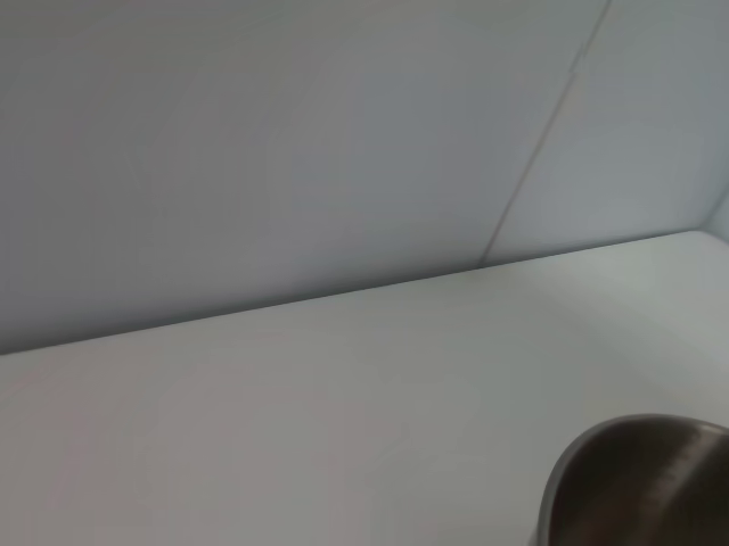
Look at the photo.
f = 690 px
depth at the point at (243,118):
33.5 cm
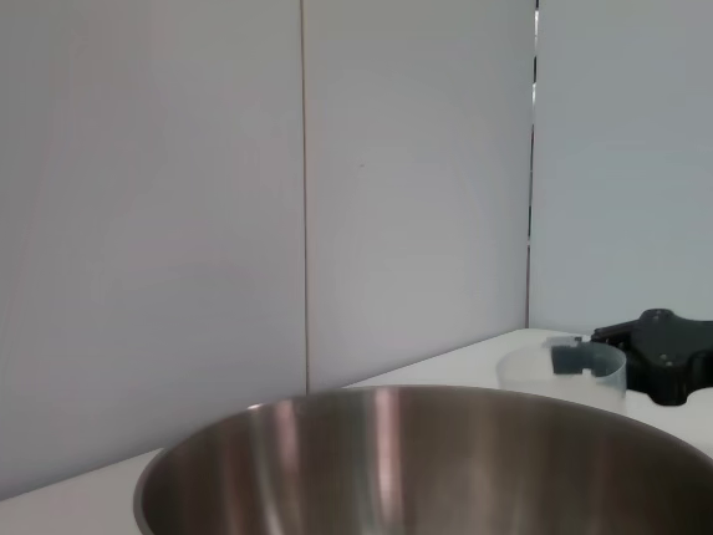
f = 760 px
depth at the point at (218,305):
59.5 cm
